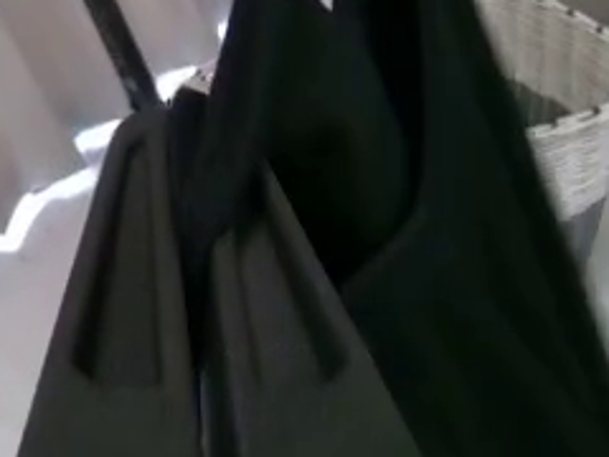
camera-to-point (62, 158) distance (cm): 154
point (8, 41) observed depth (cm): 135
depth reading for point (526, 77) (cm): 110
point (8, 41) → point (62, 158) length (cm): 27
point (196, 19) depth from viewpoint (cm): 164
distance camera to point (82, 168) (cm): 160
point (44, 118) depth (cm): 147
